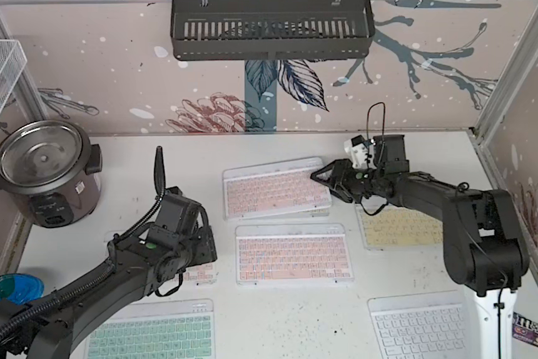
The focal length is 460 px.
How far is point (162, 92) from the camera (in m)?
1.188
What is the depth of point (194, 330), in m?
0.890
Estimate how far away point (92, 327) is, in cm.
53.1
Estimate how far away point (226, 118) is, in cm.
125.1
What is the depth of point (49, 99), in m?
1.191
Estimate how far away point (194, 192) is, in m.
1.106
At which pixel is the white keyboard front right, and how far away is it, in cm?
(416, 332), 88.3 cm
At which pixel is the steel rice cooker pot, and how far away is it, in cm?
(54, 178), 91.7 cm
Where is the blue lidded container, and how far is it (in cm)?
(20, 287), 84.8 cm
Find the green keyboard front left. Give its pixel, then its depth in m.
(154, 340), 0.879 m
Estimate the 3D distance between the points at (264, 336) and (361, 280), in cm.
23.9
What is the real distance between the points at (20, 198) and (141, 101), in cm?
39.4
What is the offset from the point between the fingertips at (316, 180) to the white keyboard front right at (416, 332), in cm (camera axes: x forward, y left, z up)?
-19.1, -16.3, -29.1
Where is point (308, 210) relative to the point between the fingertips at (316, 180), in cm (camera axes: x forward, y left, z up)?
-1.4, 2.0, -7.0
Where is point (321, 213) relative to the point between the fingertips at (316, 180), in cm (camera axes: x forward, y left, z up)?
-1.1, -1.0, -7.7
